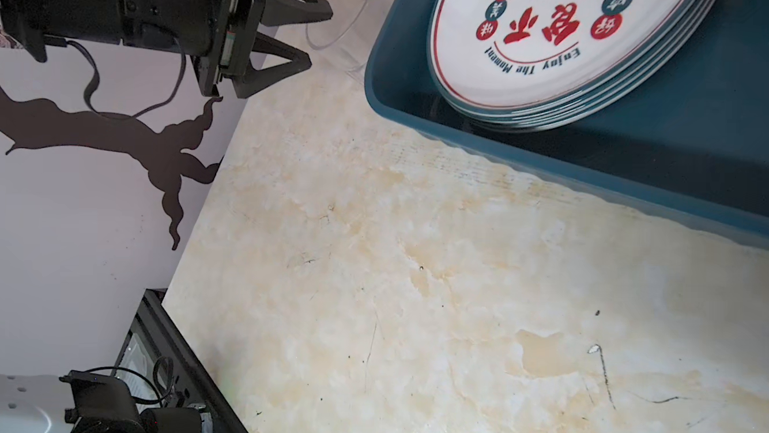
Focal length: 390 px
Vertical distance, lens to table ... 27.0 cm.
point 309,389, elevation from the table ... 0.0 cm.
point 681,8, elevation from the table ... 5.3 cm.
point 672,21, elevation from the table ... 5.3 cm.
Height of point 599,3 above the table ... 3.3 cm.
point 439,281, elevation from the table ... 0.0 cm.
